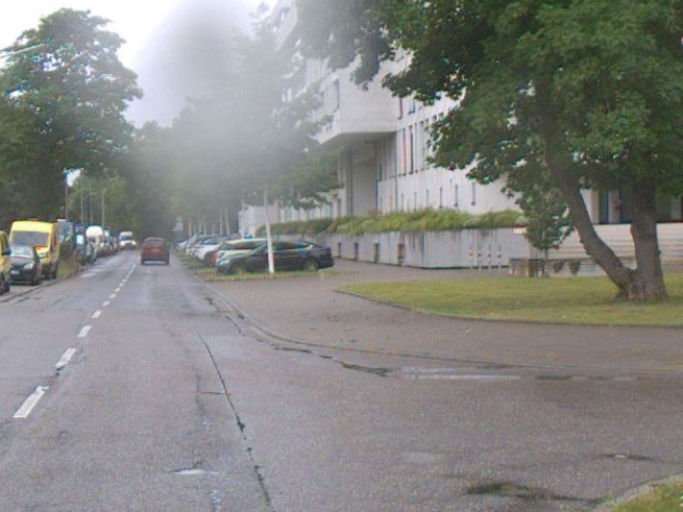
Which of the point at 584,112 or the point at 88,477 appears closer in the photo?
the point at 88,477

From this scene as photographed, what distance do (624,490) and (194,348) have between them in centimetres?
1447

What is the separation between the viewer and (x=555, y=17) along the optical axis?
92.5 feet

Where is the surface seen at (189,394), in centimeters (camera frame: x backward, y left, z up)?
(-1673, 151, -132)

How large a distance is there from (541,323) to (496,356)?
505 centimetres

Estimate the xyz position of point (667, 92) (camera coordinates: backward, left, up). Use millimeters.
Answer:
(-28877, -5459, 2629)

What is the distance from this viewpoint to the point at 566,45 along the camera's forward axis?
27680 millimetres

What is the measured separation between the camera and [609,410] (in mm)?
15395

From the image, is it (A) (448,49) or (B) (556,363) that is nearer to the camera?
(B) (556,363)

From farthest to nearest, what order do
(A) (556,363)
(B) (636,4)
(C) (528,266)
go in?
1. (C) (528,266)
2. (B) (636,4)
3. (A) (556,363)

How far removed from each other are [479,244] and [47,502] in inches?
2105

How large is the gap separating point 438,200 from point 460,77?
4812cm

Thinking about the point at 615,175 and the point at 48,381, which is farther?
the point at 615,175

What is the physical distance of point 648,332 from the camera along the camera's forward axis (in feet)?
80.6

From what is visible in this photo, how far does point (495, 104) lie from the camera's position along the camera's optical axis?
28.9m

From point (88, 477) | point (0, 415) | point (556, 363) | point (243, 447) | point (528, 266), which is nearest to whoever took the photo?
point (88, 477)

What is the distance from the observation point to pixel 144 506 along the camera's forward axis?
9.95 meters

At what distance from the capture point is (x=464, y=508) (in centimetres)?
977

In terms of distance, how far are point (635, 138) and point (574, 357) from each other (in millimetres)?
7223

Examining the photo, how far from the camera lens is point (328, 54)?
31025 millimetres

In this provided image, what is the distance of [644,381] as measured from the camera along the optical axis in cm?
1848

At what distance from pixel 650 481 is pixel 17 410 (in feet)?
21.6

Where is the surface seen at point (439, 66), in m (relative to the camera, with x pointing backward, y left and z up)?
(-30.90, -1.76, 3.29)
